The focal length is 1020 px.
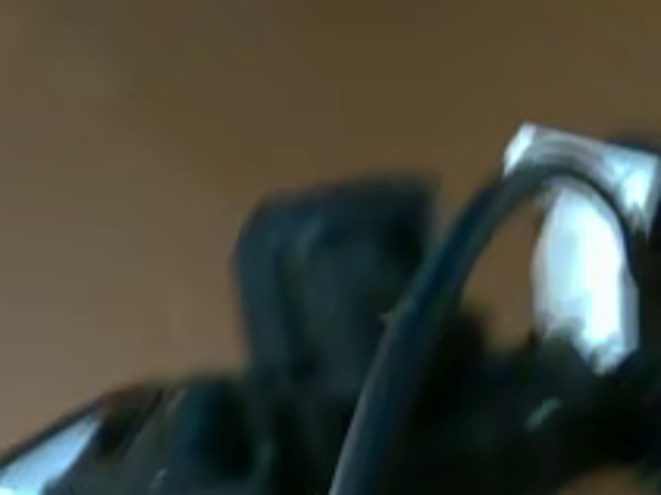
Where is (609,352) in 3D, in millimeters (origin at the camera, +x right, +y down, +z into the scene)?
(97, 37, 355)

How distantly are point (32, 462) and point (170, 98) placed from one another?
623 millimetres

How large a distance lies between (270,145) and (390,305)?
2.234 feet

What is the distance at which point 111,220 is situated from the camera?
38.34 inches

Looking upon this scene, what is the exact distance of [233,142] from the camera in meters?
0.978

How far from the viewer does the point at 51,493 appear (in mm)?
356

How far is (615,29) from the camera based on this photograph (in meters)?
0.994

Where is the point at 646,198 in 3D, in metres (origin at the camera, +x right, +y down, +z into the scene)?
(0.106, -0.016, 0.341)

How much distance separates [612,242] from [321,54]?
660 millimetres

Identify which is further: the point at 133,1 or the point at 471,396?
the point at 133,1

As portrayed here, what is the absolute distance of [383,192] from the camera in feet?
1.092

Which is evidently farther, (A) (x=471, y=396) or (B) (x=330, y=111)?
(B) (x=330, y=111)

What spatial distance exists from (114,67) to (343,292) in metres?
0.706

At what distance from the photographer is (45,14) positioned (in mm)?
956

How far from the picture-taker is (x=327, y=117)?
98.2 cm

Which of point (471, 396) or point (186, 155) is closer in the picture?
point (471, 396)

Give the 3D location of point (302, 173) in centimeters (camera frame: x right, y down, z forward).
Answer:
(-2.7, -7.1, 98.5)

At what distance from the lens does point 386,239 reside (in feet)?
1.024

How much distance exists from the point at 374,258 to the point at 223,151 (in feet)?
2.241

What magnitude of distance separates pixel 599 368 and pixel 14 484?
21.8 centimetres

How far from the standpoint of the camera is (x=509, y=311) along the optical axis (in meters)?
1.015
